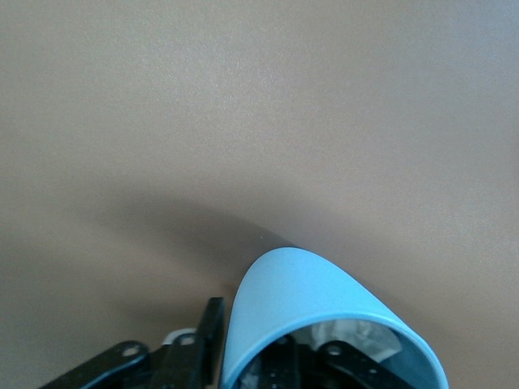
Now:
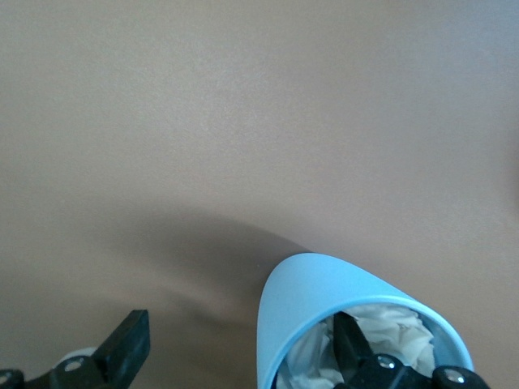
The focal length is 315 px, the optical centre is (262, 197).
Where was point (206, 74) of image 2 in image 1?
[219, 23]
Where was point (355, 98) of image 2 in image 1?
[379, 64]
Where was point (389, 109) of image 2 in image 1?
[414, 79]
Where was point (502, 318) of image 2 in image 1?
[505, 307]
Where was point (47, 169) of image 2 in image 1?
[37, 117]
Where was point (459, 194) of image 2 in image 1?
[477, 177]
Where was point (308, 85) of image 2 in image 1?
[330, 45]
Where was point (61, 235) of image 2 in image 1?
[51, 190]
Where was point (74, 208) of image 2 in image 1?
[66, 162]
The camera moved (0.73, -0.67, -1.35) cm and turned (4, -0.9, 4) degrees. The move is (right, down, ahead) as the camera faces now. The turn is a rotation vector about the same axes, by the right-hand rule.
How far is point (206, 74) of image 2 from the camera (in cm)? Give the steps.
Match in image 1: (219, 23)
Lens distortion: small
With the camera's turn undone = (219, 23) rotated by (-4, 0.9, -4) degrees = (215, 54)
Disparity in y = 54 - 74 = -20 px
Pixels from centre = 54 - 197 = -143 px
Depth = (focal length * move down - pixels from centre * move ahead) / disparity = (315 * (-0.67) - (-143) * (-1.35)) / (-20) = (-211.05 - 193.05) / (-20) = -404.1 / (-20) = 20.2 cm
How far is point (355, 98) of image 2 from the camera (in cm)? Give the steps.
Match in image 1: (379, 64)
Lens distortion: small
With the camera's turn undone = (379, 64) rotated by (-4, 0.9, -4) degrees = (373, 81)
Disparity in x = 373 - 355 = 18 px
Pixels from centre = 373 - 262 = 111 px
Depth = (focal length * move right - pixels from centre * move ahead) / disparity = (315 * 0.73 - 111 * (-1.35)) / 18 = (229.95 - (-149.85)) / 18 = 379.8 / 18 = 21.1 cm
